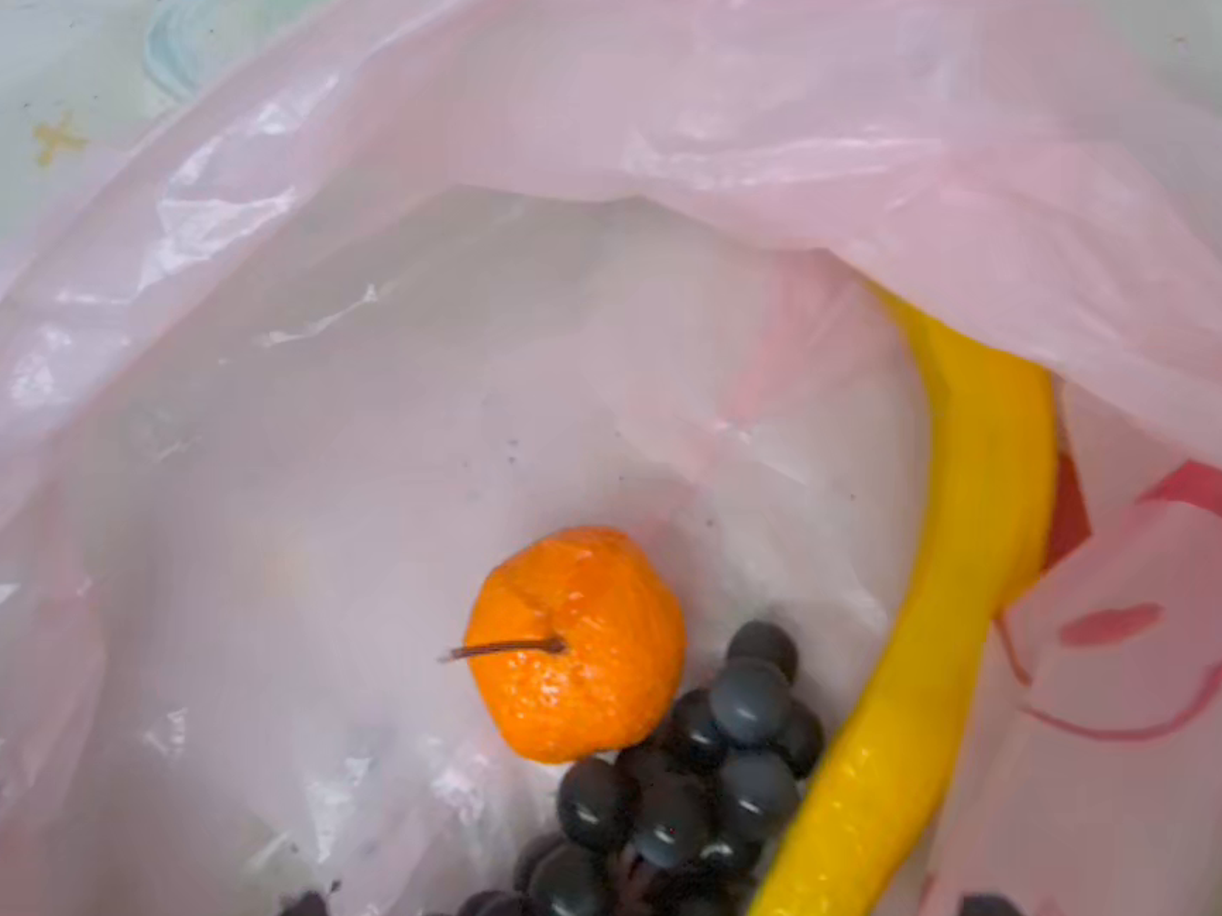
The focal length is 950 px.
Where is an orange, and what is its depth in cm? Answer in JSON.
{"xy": [572, 638], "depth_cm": 22.0}
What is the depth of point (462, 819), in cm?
25.1
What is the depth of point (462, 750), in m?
0.256
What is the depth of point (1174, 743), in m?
0.160
